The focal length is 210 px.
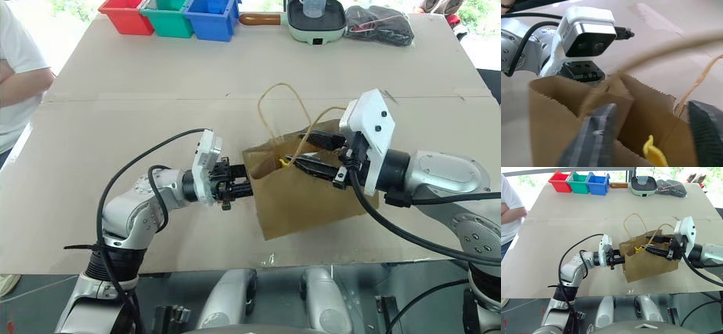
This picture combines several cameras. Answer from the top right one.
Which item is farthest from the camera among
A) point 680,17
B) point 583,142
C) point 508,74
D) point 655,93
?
point 680,17

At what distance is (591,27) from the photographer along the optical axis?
7.71 inches

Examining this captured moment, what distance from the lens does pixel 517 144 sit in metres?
0.28

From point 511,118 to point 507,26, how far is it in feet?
0.42

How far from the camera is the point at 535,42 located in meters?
0.27

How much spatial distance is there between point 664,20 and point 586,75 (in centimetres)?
34.2

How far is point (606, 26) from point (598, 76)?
0.193 feet

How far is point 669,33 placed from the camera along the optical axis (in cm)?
44.9

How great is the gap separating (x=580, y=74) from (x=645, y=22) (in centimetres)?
32.6

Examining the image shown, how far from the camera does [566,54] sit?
0.701ft

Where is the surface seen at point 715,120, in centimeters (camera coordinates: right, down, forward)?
(3.8, 1.4, 7.1)

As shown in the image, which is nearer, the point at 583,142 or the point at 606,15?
the point at 583,142

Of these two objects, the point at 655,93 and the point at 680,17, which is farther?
the point at 680,17

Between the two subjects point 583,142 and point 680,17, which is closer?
point 583,142

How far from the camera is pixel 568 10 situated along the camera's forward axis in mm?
201

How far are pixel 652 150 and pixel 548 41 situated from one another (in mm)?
182

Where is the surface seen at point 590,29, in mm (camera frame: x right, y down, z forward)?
(-19, -50, 194)

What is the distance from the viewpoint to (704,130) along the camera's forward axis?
0.07 m

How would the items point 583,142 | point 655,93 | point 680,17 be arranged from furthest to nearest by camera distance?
point 680,17 → point 655,93 → point 583,142

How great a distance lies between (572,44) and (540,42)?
0.08m

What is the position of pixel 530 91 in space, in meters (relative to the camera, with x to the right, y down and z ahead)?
(-0.059, 0.006, 0.154)

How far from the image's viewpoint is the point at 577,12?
0.20 m

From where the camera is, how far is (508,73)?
0.950ft
